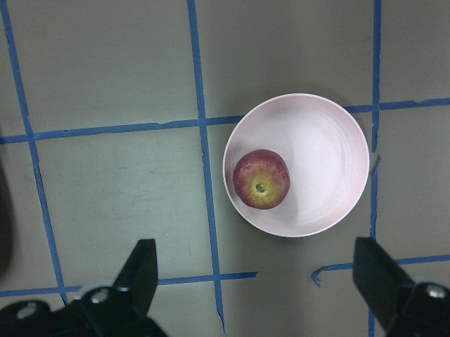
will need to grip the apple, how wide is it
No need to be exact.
That'd be about 0.07 meters.
